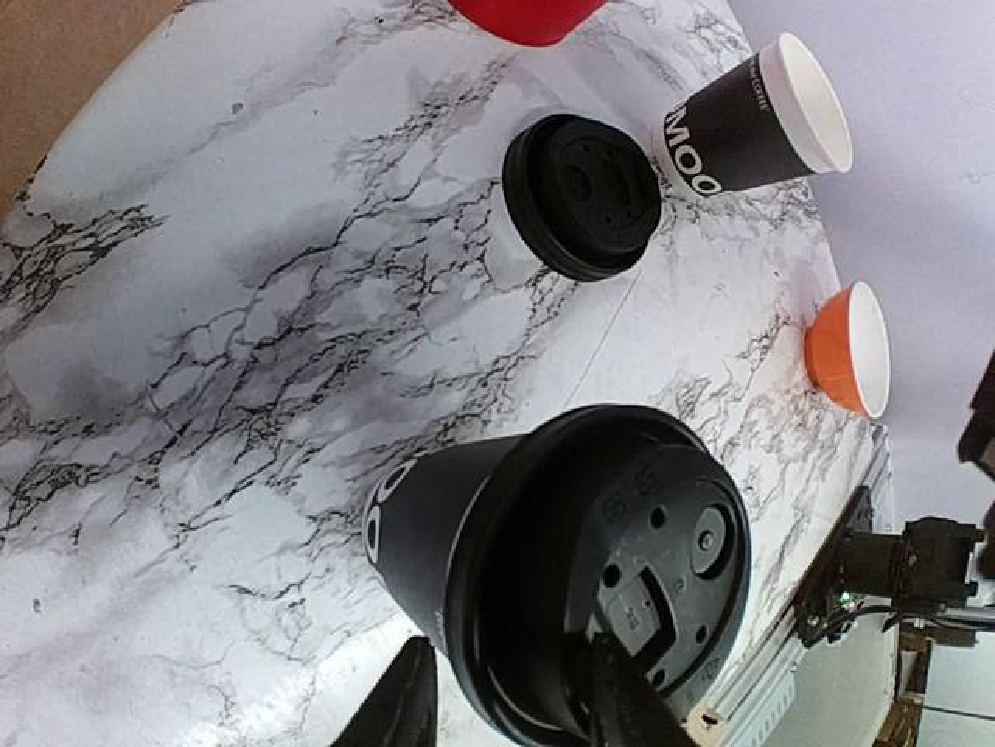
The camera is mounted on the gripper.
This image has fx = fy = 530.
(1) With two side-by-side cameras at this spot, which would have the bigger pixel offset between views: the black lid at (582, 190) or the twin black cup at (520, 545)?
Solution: the twin black cup
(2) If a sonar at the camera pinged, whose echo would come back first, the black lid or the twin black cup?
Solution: the twin black cup
